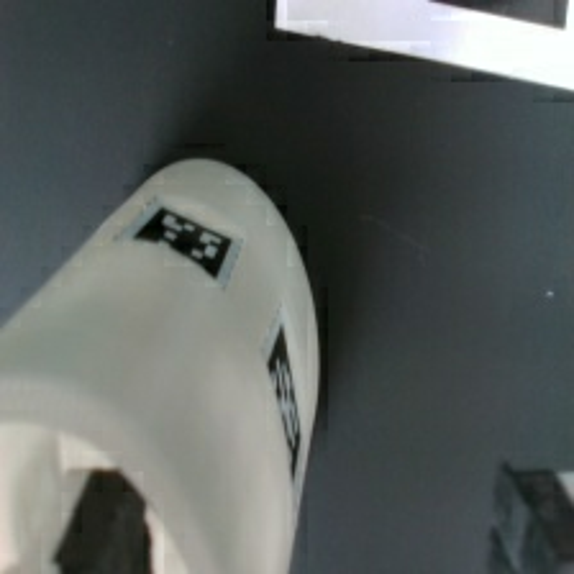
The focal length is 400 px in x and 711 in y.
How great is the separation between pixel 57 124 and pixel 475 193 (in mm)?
156

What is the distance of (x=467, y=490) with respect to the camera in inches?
6.38

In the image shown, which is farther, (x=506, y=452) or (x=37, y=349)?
(x=506, y=452)

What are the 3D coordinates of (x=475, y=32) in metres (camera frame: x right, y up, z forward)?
(0.065, 0.050, 0.143)

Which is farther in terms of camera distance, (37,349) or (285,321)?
(285,321)

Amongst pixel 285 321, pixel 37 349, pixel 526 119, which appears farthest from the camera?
pixel 526 119

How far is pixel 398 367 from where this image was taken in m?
0.158

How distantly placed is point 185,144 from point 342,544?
0.109 meters

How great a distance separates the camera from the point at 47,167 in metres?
0.154

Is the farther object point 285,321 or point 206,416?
point 285,321

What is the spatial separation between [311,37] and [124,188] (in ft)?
0.252

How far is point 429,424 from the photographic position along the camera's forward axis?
160 millimetres

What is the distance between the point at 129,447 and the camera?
0.058 m

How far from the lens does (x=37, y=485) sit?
0.356 ft

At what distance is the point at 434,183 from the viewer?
15.0 cm

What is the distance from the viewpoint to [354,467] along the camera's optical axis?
162mm

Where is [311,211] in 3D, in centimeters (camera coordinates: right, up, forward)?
(0.8, 1.5, 15.3)

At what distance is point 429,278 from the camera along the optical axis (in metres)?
0.154

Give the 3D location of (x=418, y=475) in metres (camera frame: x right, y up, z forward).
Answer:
(0.051, -0.043, 0.162)

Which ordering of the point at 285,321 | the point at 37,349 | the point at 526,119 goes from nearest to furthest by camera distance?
the point at 37,349 → the point at 285,321 → the point at 526,119

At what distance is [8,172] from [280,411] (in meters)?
0.126

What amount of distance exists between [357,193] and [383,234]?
0.043 ft

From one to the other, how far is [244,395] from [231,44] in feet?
0.296
